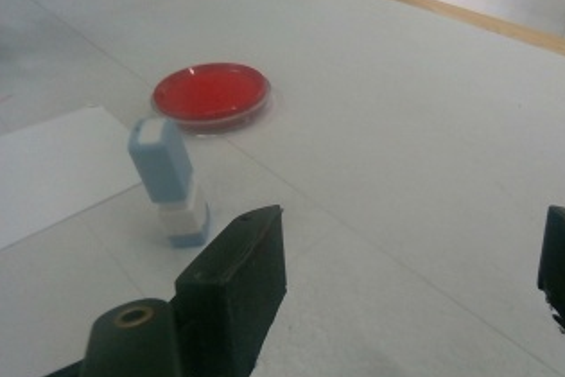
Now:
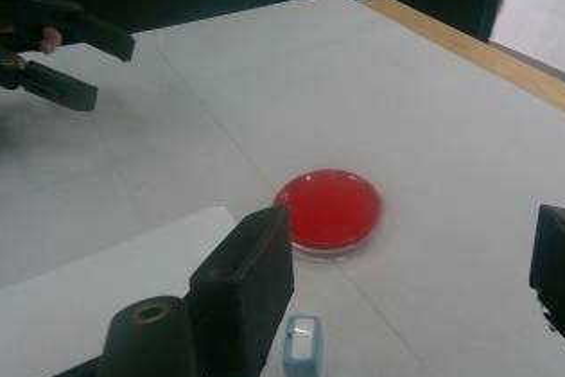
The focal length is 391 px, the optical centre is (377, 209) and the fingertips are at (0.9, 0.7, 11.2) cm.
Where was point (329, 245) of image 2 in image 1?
[211, 118]
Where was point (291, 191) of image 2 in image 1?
[171, 82]
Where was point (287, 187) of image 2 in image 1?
[167, 80]
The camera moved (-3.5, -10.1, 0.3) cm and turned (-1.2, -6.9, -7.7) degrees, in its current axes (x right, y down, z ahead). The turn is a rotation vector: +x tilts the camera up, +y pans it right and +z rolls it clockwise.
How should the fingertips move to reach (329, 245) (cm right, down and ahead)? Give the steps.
Same point in image 1: (211, 118)
Lens distortion: small
Without the rotation = (211, 118) rotated by (1.2, 6.9, 7.7) degrees = (277, 96)
Parallax in y = 96 - 245 = -149 px
Pixels from centre = 96 - 209 = -113 px
Depth = (focal length × move down - pixels from centre × move ahead) / parallax = (391 × (-10.1) - (-113) × 0.3) / (-149) = (-3949.1 - (-33.9)) / (-149) = -3915.2 / (-149) = 26.3 cm
Right of the camera = (x - centre x) × depth / focal length = (329 - 377) × 26.3 / 391 = -3.2 cm
Down from the camera = (y - centre y) × depth / focal length = (245 - 209) × 26.3 / 391 = 2.4 cm
Offset = (right, down, depth) - fingertips = (-3.2, 2.4, 26.3) - (0.9, 0.7, 11.2) = (-4.1, 1.7, 15.1) cm
Between the fingers? no
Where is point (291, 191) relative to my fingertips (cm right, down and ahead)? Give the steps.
Same point in image 1: (171, 82)
Lens distortion: small
Without the rotation = (171, 82) rotated by (1.2, 6.9, 7.7) degrees = (245, 57)
Parallax in y = 57 - 191 = -134 px
Pixels from centre = 57 - 209 = -152 px
Depth = (focal length × move down - pixels from centre × move ahead) / parallax = (391 × (-10.1) - (-152) × 0.3) / (-134) = (-3949.1 - (-45.6)) / (-134) = -3903.5 / (-134) = 29.1 cm
Right of the camera = (x - centre x) × depth / focal length = (291 - 377) × 29.1 / 391 = -6.4 cm
Down from the camera = (y - centre y) × depth / focal length = (191 - 209) × 29.1 / 391 = -1.3 cm
Offset = (right, down, depth) - fingertips = (-6.4, -1.3, 29.1) - (0.9, 0.7, 11.2) = (-7.3, -2.0, 17.9) cm
Between the fingers? no
